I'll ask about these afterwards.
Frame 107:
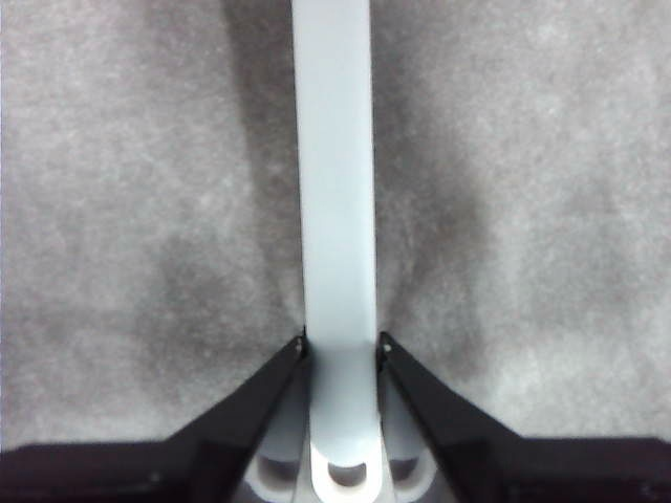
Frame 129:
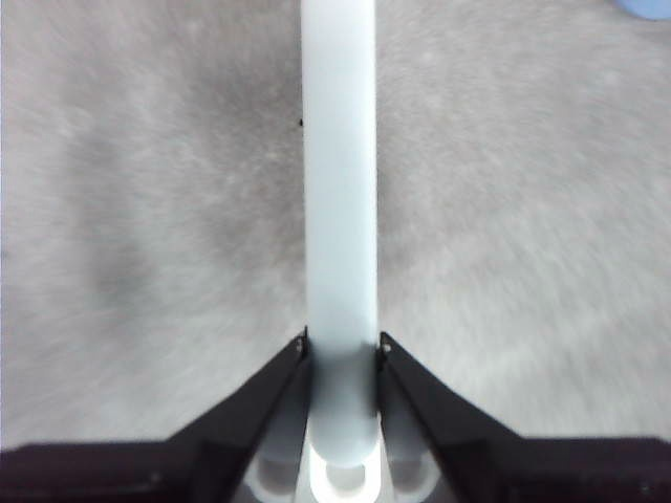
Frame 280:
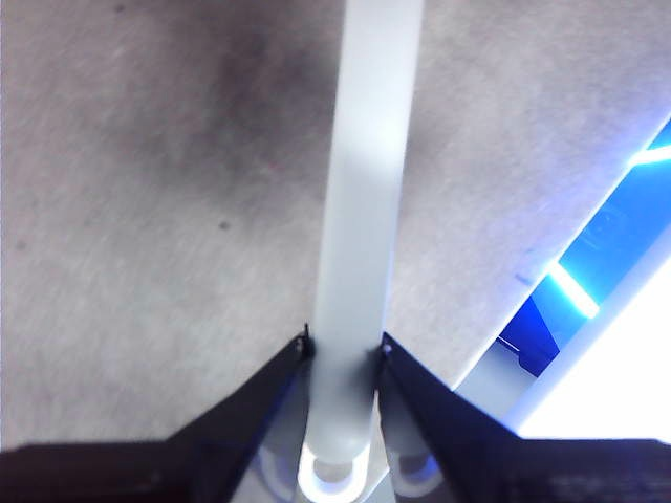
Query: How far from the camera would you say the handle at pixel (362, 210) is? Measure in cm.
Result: 11.1
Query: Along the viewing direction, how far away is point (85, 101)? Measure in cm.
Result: 25.4
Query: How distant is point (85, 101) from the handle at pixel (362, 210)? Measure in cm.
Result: 21.3
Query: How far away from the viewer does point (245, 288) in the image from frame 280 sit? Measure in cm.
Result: 26.0
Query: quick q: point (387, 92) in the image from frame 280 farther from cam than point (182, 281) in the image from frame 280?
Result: no
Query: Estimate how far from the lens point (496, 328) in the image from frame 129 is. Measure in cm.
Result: 22.2
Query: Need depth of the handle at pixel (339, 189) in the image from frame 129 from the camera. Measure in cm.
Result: 11.4
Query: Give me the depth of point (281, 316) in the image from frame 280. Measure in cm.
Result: 26.0
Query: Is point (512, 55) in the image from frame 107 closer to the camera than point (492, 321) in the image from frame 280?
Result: yes
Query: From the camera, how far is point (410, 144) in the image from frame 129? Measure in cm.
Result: 22.9
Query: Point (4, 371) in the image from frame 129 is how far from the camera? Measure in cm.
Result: 20.7
